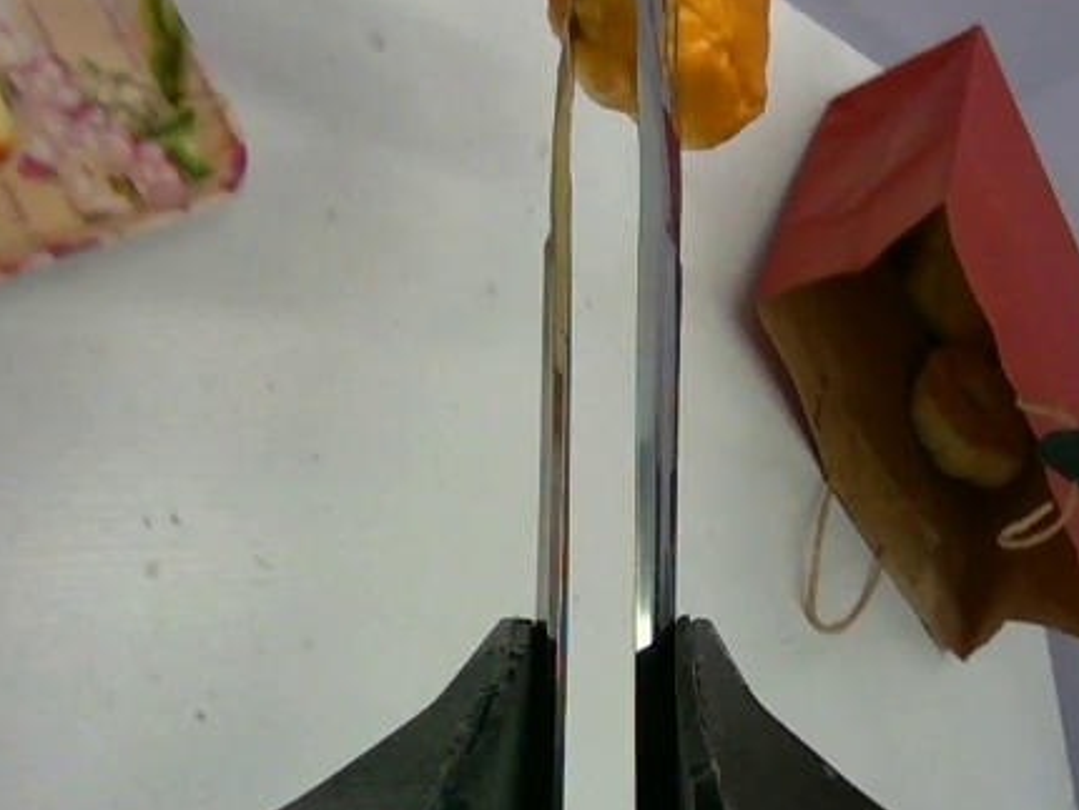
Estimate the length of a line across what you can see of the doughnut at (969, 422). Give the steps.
Actual size ≈ 10.4 cm
Edge pixels: (930, 356), (1007, 483)
Size in pixels = √((1007 - 930)² + (483 - 356)²) = 149 px
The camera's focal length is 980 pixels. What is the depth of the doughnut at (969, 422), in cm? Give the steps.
Distance = focal length · actual size / size in pixels = 980 · 10.4 / 149 = 68.4 cm
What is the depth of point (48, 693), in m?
0.256
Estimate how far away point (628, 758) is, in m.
0.417
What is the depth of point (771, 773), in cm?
8.6
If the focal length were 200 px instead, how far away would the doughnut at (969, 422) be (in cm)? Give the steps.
Distance = focal length · actual size / size in pixels = 200 · 10.4 / 149 = 14.0 cm
